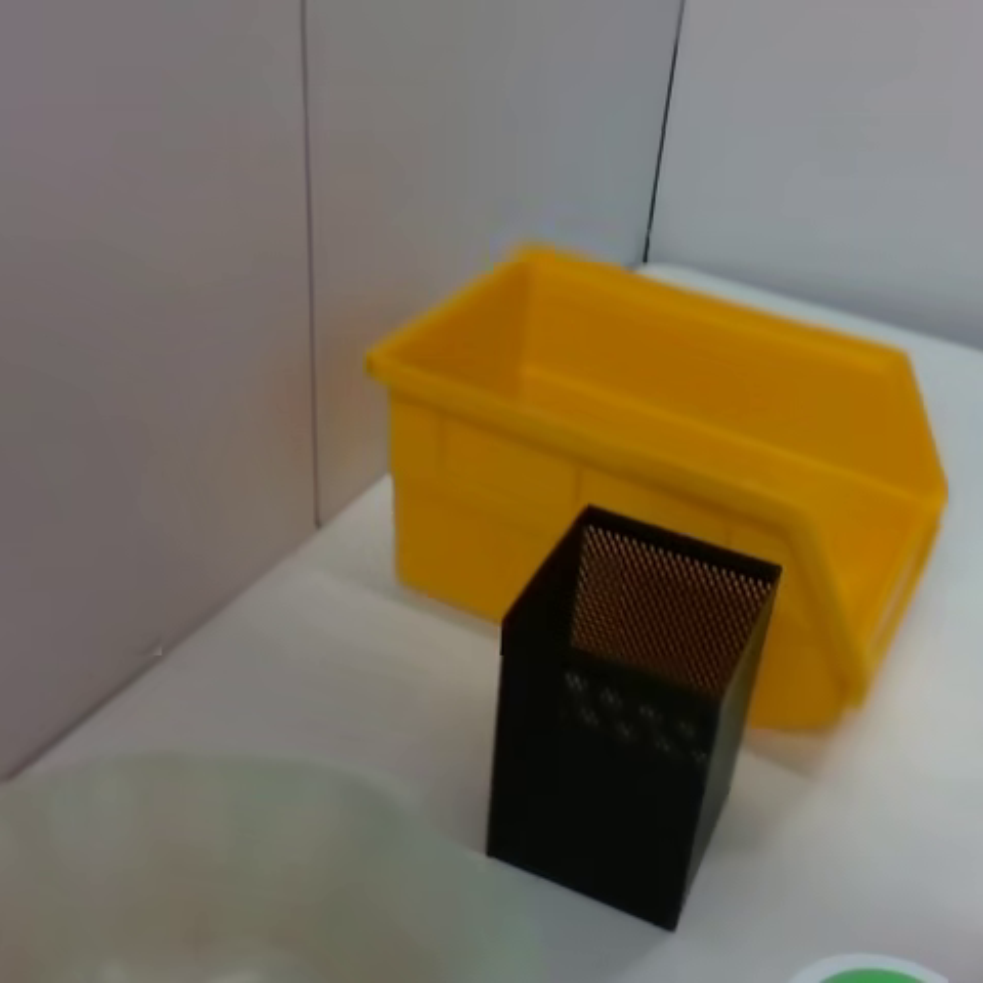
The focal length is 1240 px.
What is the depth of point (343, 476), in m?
0.600
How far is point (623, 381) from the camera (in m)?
0.590
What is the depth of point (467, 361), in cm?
55.4
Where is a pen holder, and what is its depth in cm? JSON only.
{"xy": [629, 748], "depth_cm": 38.7}
